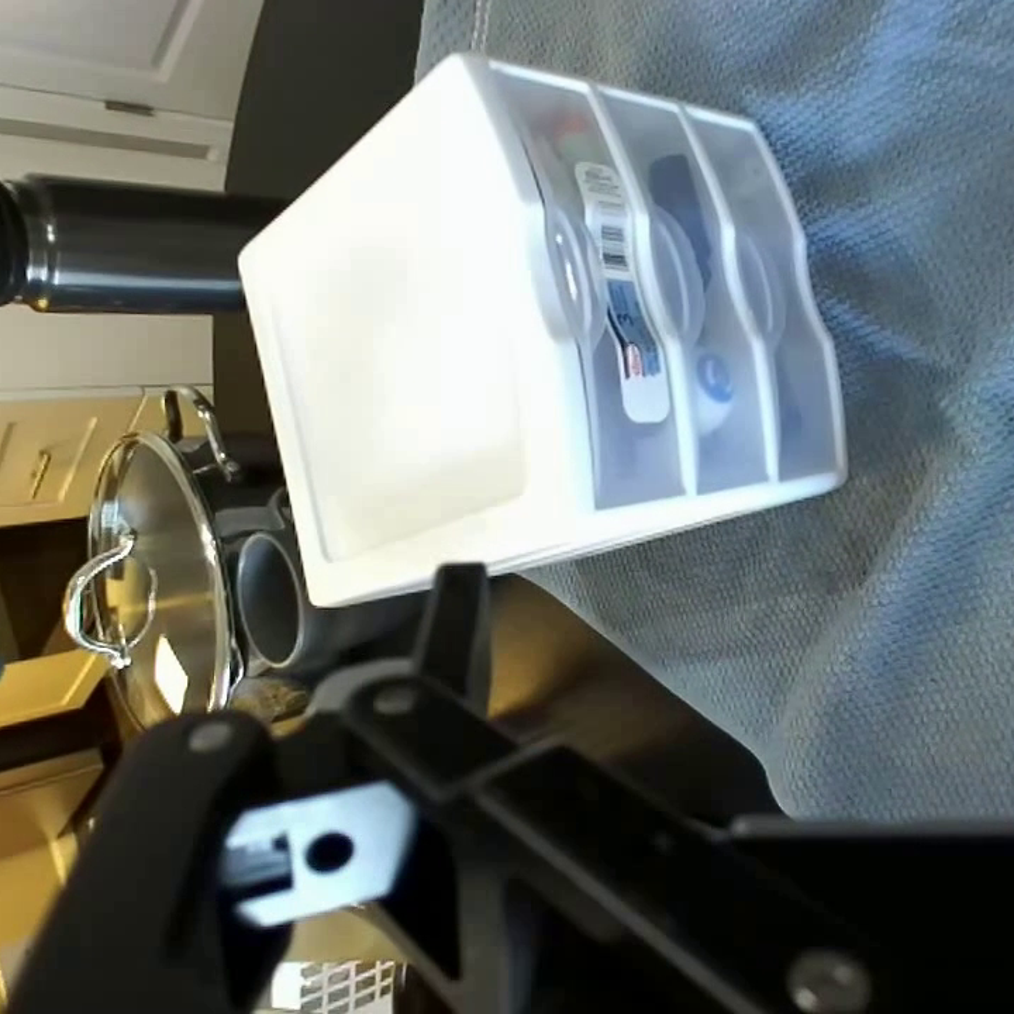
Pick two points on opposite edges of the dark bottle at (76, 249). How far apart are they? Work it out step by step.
True span: about 8.0 cm
Edges: (73, 312), (81, 179)
Apparent span = sqrt((81 - 73)^2 + (312 - 179)^2) = 133 px
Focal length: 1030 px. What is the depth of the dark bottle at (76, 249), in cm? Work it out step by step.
Depth = focal length * true span / apparent span = 1030 * 8.0 / 133 = 62.0 cm
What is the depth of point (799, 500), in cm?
46.6
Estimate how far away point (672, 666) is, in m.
0.523
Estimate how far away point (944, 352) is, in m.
0.410
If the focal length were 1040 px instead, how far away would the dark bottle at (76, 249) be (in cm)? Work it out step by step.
Depth = focal length * true span / apparent span = 1040 * 8.0 / 133 = 62.6 cm
